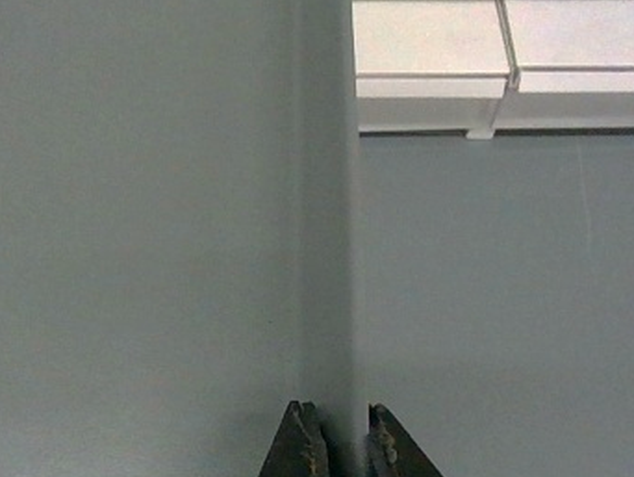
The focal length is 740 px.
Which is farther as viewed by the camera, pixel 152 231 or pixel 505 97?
pixel 505 97

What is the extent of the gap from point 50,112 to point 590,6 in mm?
1079

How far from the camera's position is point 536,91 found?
3.381 ft

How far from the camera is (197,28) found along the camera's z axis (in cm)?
14.0

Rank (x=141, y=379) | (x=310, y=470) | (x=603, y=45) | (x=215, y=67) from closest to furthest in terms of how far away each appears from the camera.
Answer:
(x=310, y=470) < (x=141, y=379) < (x=215, y=67) < (x=603, y=45)

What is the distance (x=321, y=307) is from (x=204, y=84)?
0.048 metres

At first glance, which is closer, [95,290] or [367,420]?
[367,420]

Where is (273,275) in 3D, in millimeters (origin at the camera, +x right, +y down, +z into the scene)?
(-7, 6, 117)

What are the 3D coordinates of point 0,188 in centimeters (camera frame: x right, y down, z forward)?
(-5.3, -0.8, 12.1)

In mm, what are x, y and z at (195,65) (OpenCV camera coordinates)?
(-22, -32, 136)

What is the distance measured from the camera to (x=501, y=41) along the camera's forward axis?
1.040 meters

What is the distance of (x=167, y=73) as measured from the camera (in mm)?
135

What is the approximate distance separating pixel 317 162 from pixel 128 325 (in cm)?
4.0

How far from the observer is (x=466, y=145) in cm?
115.2

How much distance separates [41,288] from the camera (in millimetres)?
113

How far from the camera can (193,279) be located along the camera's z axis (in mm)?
116

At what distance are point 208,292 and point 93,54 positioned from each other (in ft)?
0.175

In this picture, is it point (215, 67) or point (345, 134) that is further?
point (215, 67)

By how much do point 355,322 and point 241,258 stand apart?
0.021 meters

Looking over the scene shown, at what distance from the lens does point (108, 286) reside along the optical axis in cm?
11.4

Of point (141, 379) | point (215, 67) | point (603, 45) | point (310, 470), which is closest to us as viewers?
point (310, 470)

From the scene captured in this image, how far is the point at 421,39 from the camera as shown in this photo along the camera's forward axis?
103.8 cm

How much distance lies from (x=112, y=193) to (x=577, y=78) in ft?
3.288
